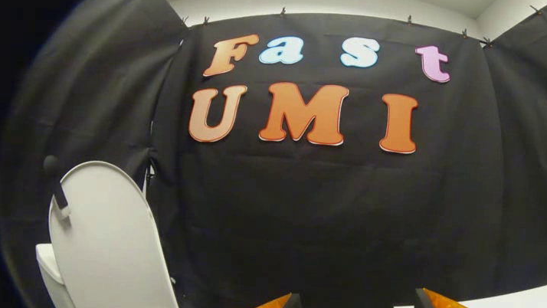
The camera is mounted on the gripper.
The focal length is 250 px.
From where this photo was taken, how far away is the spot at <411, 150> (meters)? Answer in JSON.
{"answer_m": 0.988}
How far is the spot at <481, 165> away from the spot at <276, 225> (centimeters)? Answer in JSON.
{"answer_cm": 102.5}
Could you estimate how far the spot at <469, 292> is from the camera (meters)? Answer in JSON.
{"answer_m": 0.740}
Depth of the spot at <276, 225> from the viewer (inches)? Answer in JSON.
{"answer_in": 42.8}
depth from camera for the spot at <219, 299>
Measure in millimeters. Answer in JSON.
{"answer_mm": 1156}
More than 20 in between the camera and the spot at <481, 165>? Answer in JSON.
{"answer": true}
